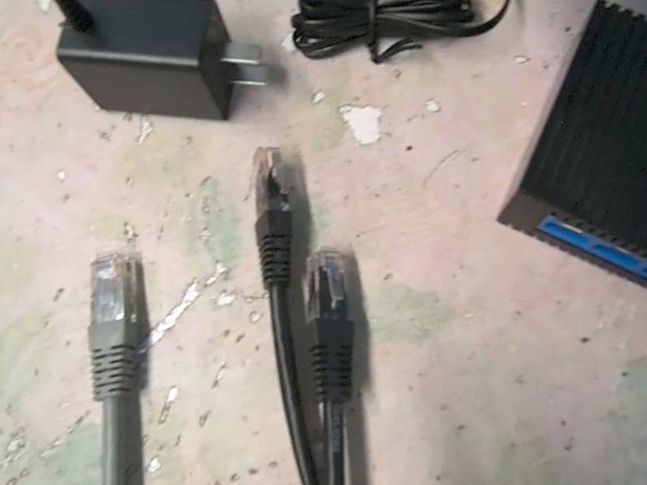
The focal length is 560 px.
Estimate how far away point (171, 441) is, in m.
0.17
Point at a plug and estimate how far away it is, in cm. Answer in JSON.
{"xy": [148, 53], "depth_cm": 17.8}
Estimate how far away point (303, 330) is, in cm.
18.1
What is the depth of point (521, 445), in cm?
16.6
